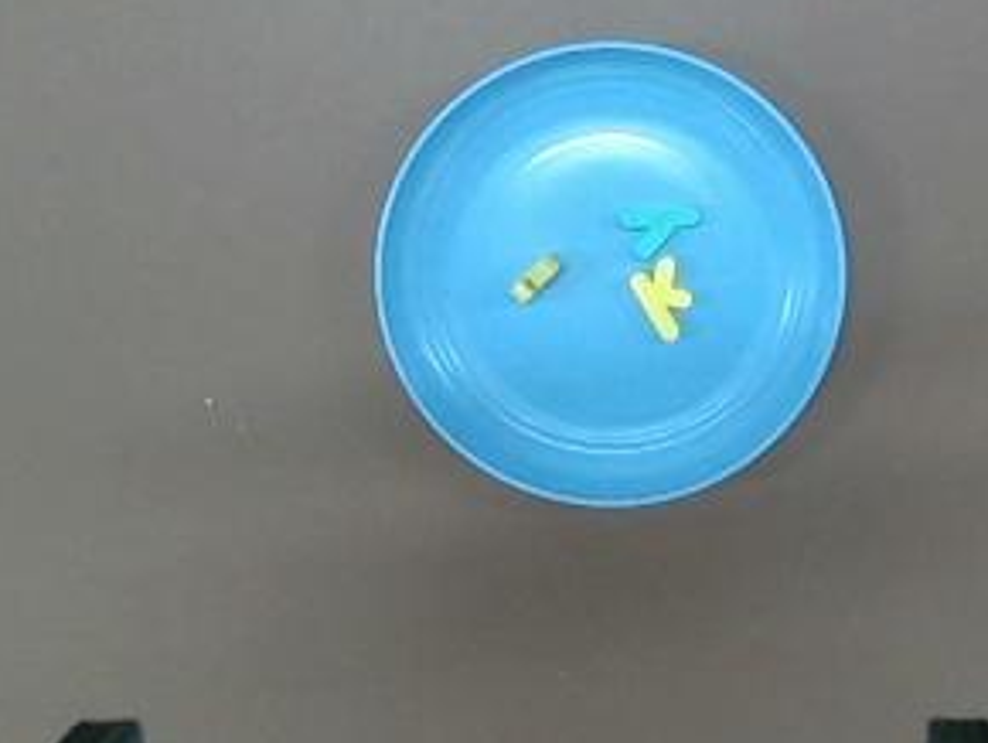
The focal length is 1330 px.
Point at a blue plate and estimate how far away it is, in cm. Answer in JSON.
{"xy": [580, 158], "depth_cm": 56.6}
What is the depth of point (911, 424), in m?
0.586
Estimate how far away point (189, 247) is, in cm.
57.7
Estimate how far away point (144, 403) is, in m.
0.585
